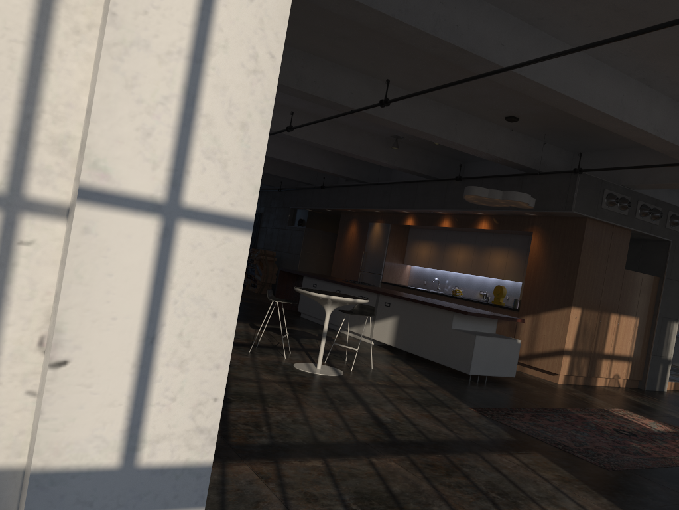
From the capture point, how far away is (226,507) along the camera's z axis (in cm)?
305

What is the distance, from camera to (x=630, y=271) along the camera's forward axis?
10.1 metres

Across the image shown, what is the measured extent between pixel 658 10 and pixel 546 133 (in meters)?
4.48

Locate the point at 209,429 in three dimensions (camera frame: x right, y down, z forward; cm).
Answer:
(-39, 40, 147)

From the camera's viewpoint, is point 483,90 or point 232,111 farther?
point 483,90

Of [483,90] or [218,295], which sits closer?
[218,295]

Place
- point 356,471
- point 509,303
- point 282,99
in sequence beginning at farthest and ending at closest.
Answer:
1. point 509,303
2. point 282,99
3. point 356,471

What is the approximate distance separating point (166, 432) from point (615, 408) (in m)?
7.87

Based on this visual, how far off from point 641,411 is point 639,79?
4.48 metres

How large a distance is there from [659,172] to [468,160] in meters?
4.38

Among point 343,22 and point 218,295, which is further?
point 343,22

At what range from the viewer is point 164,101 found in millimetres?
1338

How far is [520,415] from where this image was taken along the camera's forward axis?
6.53m

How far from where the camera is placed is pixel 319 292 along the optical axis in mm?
7029

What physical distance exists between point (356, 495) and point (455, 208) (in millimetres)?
8529

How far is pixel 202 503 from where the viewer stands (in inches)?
58.1

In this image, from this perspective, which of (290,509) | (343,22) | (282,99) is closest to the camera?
(290,509)

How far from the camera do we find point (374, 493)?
3578 millimetres

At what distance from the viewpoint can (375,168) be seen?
15.2m

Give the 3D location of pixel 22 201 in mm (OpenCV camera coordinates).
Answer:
(-775, -150, 1328)

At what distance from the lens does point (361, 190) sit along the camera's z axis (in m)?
14.6

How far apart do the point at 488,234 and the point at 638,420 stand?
5461 millimetres

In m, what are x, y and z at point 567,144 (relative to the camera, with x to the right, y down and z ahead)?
(3.47, -2.10, 10.01)
